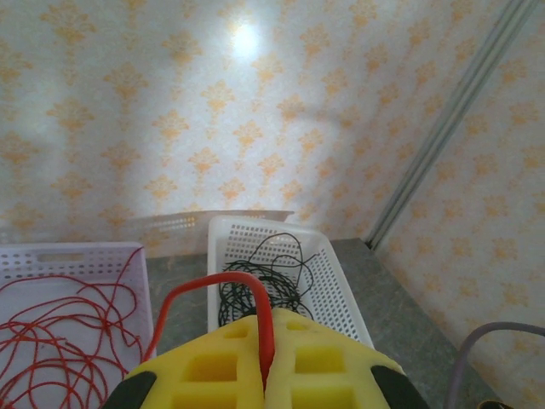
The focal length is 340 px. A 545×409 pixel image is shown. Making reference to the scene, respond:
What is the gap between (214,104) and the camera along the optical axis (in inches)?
21.99

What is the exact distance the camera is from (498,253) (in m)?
0.715

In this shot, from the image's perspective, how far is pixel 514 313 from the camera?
690mm

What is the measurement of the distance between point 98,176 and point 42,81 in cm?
16.5

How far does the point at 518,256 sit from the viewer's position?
68.3 cm

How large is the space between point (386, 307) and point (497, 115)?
486 mm

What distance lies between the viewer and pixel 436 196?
83.8 cm

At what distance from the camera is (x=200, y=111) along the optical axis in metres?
0.557

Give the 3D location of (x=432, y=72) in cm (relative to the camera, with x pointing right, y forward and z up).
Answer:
(34.7, 70.3, 28.0)

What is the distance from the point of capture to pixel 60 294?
1.800 ft

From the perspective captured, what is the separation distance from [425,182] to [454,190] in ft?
0.260

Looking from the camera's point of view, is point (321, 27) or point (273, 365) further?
point (321, 27)

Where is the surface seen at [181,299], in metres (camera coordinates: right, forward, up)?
(-0.162, 0.625, -0.176)

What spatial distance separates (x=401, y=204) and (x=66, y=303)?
795mm

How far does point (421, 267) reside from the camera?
0.882 meters

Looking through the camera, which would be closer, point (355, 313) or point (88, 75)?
point (88, 75)

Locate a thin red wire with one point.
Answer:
[266,324]

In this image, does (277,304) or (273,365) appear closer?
(273,365)
